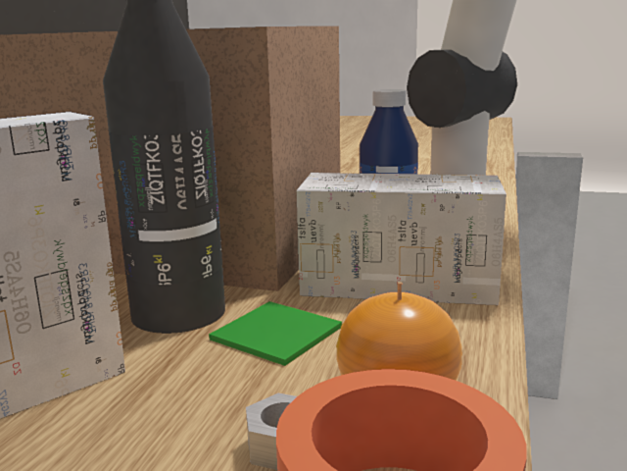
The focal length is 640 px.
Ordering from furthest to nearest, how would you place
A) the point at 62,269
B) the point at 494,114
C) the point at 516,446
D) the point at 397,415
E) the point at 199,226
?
the point at 494,114
the point at 199,226
the point at 62,269
the point at 397,415
the point at 516,446

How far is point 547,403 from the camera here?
2070mm

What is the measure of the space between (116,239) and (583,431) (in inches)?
69.06

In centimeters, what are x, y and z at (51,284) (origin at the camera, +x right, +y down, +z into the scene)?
(-15.7, 2.9, 38.3)

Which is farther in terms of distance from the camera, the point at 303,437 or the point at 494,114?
the point at 494,114

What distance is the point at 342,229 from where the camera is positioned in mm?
524

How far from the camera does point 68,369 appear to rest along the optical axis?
1.317ft

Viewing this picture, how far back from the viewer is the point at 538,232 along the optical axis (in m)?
1.946

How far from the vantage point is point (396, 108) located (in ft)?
1.913

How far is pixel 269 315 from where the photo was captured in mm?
501

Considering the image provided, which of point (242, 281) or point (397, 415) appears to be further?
point (242, 281)

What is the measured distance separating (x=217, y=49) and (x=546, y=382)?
1879 millimetres

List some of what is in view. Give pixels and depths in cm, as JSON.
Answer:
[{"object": "box", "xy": [402, 235], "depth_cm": 51.7}, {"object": "tile", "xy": [275, 333], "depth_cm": 47.1}]

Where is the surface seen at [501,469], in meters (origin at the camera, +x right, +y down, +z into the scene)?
(0.074, 0.093, 0.255)

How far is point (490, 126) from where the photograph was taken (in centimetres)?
146.5

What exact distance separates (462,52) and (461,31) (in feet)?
0.067

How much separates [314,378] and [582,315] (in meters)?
2.545

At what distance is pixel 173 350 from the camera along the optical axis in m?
0.459
